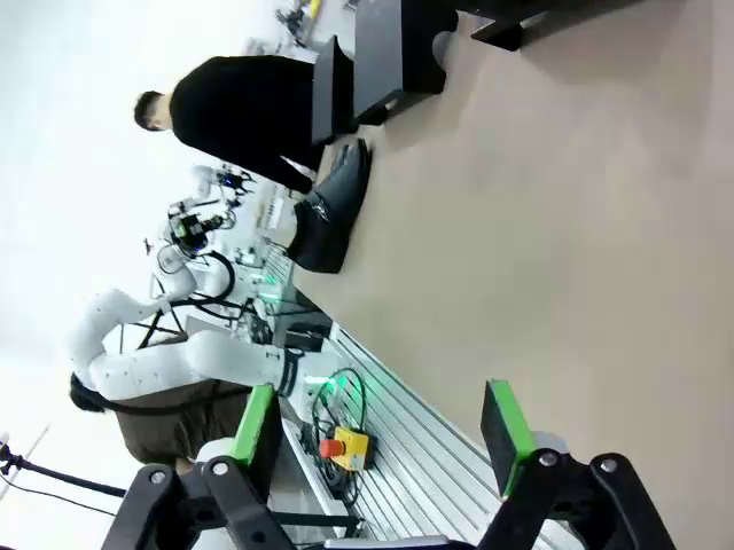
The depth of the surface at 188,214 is 109.6 centimetres.
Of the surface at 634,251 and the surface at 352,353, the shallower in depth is the surface at 634,251.
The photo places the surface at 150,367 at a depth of 88.1 centimetres.
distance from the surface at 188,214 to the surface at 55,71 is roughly 522.7 centimetres
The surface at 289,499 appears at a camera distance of 106.1 centimetres.
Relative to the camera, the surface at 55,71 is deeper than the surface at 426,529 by 326.5 centimetres.
